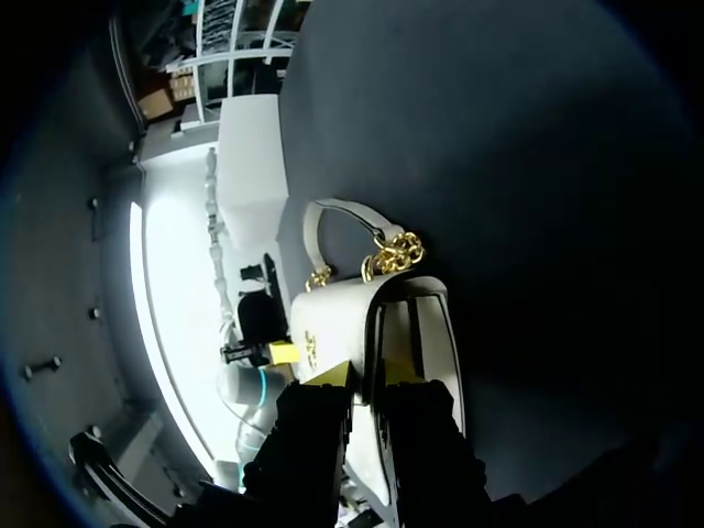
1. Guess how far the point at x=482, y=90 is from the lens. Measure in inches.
2.6
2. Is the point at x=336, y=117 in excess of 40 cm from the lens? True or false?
False
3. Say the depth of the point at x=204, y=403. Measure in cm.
202.3
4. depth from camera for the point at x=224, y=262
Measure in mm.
2316
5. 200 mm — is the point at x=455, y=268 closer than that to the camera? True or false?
True
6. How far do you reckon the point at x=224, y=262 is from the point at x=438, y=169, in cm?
273.8
